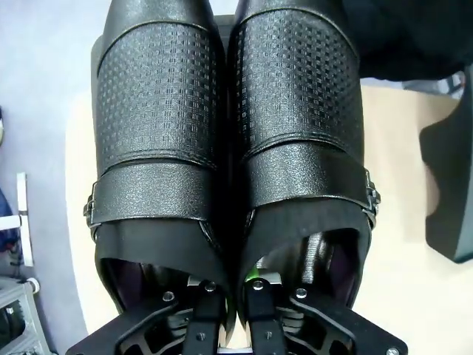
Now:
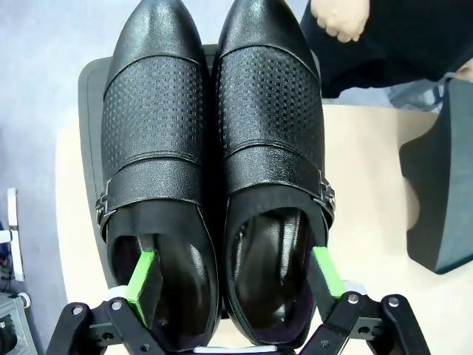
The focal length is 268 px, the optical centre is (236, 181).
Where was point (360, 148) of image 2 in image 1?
[380, 130]
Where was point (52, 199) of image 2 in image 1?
[61, 183]
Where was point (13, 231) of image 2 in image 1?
[23, 217]
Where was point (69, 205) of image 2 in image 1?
[77, 187]
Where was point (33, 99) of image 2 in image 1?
[42, 84]
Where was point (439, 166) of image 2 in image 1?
[461, 152]
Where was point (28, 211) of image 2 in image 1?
[37, 196]
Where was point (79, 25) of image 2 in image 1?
[88, 10]
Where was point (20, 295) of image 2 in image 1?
[29, 280]
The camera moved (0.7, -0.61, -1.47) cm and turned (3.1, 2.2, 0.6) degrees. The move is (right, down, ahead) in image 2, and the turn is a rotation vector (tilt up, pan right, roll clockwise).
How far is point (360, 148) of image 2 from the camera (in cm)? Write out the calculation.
In image 1: (380, 130)
Lens distortion: too large to triangulate
Estimated depth: about 33.7 cm
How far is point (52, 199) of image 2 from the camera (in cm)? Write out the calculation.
In image 1: (61, 183)
Lens distortion: too large to triangulate
Estimated depth: about 114.9 cm
